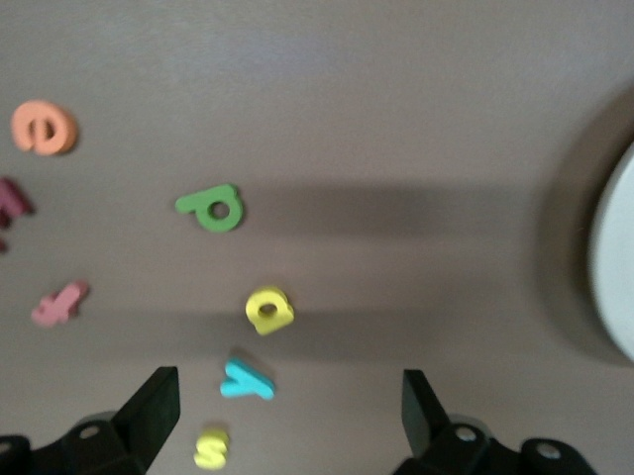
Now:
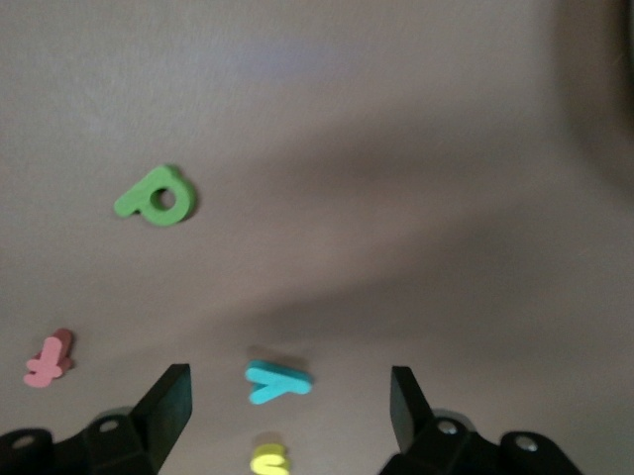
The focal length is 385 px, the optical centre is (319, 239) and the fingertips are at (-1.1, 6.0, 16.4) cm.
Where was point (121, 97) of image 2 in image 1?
[205, 107]
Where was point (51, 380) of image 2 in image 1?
[54, 322]
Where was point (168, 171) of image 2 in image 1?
[231, 191]
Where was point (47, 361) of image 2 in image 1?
[60, 303]
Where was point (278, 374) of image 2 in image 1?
[250, 375]
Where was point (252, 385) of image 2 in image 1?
[225, 378]
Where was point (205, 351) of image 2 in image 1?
[197, 338]
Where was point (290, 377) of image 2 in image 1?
[259, 381]
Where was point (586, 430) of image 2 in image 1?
out of view
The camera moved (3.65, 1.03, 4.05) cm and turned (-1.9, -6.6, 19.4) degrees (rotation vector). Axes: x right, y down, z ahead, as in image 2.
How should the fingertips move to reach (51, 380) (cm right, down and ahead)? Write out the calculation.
Match in image 1: (54, 322)
Lens distortion: small
With the camera's turn undone = (54, 322) rotated by (1.9, 6.6, -19.4) degrees = (153, 374)
Disparity in x = 153 - 51 = 102 px
Pixels from centre = 153 - 319 = -166 px
Depth = (focal length * move right - pixels from centre * move ahead) / disparity = (385 * 3.65 - (-166) * 4.05) / 102 = (1405.25 - (-672.3)) / 102 = 2077.55 / 102 = 20.4 cm
Right of the camera: about -14.4 cm
Down from the camera: about 7.6 cm
Offset = (right, down, depth) - fingertips = (-14.4, 7.6, 20.4) - (-1.1, 6.0, 16.4) = (-13.3, 1.6, 4.0) cm
Is that point where the fingertips would close? no
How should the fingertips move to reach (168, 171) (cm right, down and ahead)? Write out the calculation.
Match in image 1: (231, 191)
Lens distortion: small
With the camera's turn undone = (231, 191) rotated by (1.9, 6.6, -19.4) degrees = (263, 203)
Disparity in x = 263 - 168 = 95 px
Pixels from centre = 263 - 319 = -56 px
Depth = (focal length * move right - pixels from centre * move ahead) / disparity = (385 * 3.65 - (-56) * 4.05) / 95 = (1405.25 - (-226.8)) / 95 = 1632.05 / 95 = 17.2 cm
Right of the camera = (x - centre x) * depth / focal length = (168 - 319) * 17.2 / 385 = -6.7 cm
Down from the camera = (y - centre y) * depth / focal length = (171 - 239) * 17.2 / 385 = -3.0 cm
Offset = (right, down, depth) - fingertips = (-6.7, -3.0, 17.2) - (-1.1, 6.0, 16.4) = (-5.6, -9.0, 0.8) cm
Is that point where the fingertips would close? no
